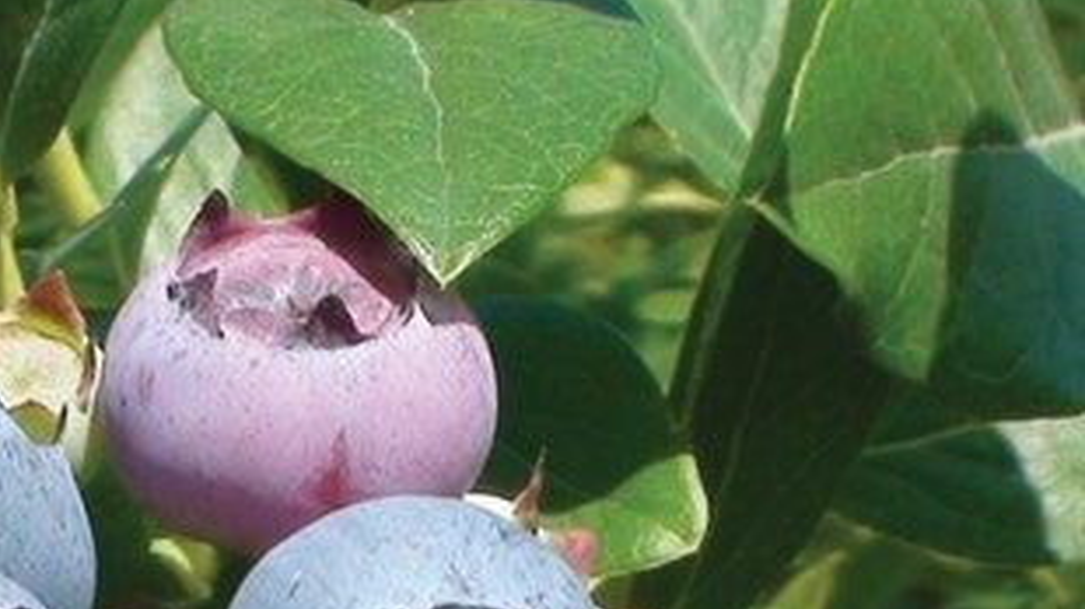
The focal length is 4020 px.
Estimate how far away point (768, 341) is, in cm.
19.7
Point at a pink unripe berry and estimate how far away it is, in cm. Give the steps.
Location: (292, 376)
Edge pixels: (99, 400), (488, 355)
Apparent size = sqrt((488 - 99)**2 + (400 - 355)**2) = 392 px
True size ~ 1.6 cm
Distance from the camera = focal length * true size / apparent size = 4020 * 1.6 / 392 = 16.4 cm
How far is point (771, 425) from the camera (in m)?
0.20
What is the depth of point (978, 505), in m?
0.21
